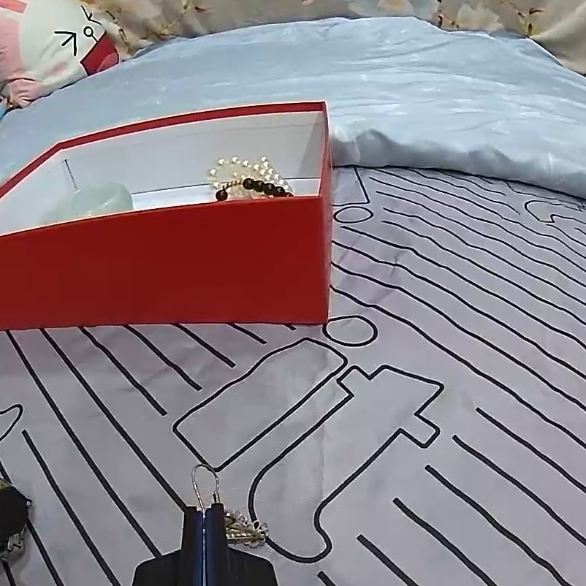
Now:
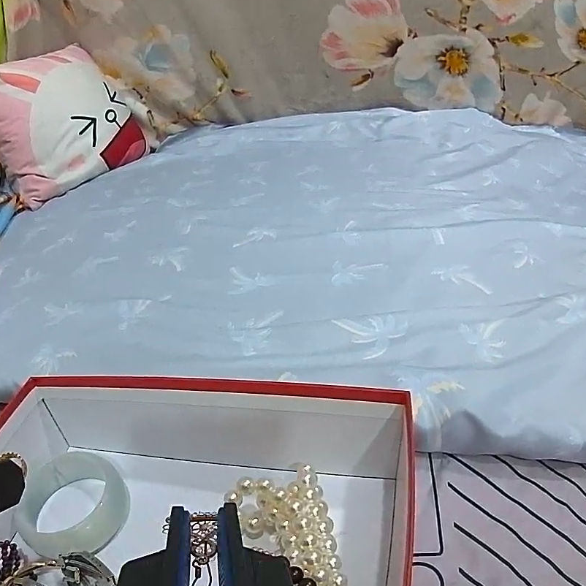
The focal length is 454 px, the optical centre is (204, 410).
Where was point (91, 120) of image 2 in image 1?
[72, 35]
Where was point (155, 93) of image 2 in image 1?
[126, 14]
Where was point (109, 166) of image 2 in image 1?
[88, 72]
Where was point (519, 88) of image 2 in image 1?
[454, 0]
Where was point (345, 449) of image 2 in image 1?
[289, 153]
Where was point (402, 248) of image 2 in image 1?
[333, 82]
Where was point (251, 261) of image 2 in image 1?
[216, 94]
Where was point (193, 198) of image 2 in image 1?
[167, 76]
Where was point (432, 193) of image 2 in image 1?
[364, 63]
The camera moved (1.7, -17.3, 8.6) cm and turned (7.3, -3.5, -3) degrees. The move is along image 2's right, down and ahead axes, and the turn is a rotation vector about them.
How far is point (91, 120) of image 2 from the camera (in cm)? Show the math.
Same point in image 1: (72, 35)
Lens distortion: too large to triangulate
Estimated depth ≈ 73.7 cm
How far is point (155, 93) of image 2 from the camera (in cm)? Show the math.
Same point in image 1: (126, 14)
Lens distortion: too large to triangulate
Estimated depth ≈ 83.2 cm
